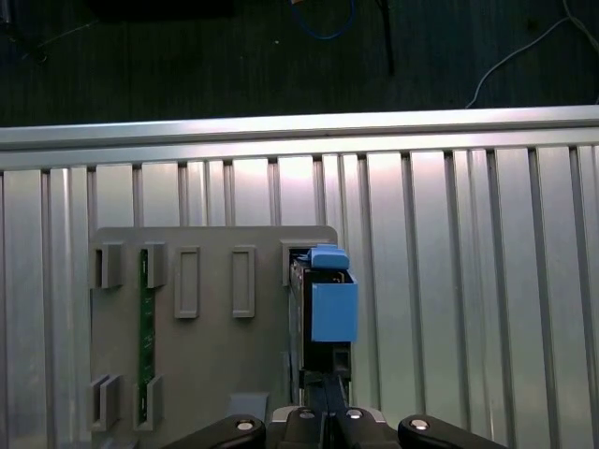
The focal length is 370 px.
Distance of point [103, 79] relative to the grey rack at [216, 365]? Answer: 113.7cm
If you measured straight from point [421, 129] to point [7, 143] with a ruler, what would you get? Answer: 36.5cm
i need the depth for the grey rack at [216, 365] Answer: 31.0cm
In the actual world, point [288, 261] is how far from point [236, 69]? Answer: 101.3cm
Next, the distance between point [442, 234] and point [167, 308]. Answer: 24.8cm
What is the depth separation between point [442, 234] and point [103, 79], the farther of the two? Answer: 80.0cm
please estimate depth for point [288, 261] Answer: 30.0cm
From the camera's point of view, is point [421, 129] more than 20cm away? Answer: Yes
